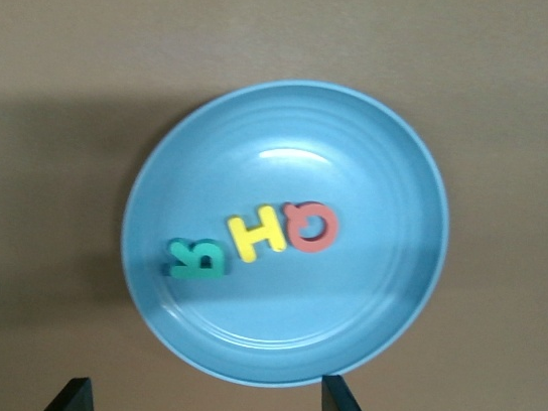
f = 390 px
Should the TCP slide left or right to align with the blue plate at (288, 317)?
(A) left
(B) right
(B)
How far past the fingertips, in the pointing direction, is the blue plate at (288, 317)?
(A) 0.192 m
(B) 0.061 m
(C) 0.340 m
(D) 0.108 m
(D)
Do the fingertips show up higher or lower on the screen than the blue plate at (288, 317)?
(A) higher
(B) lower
(B)
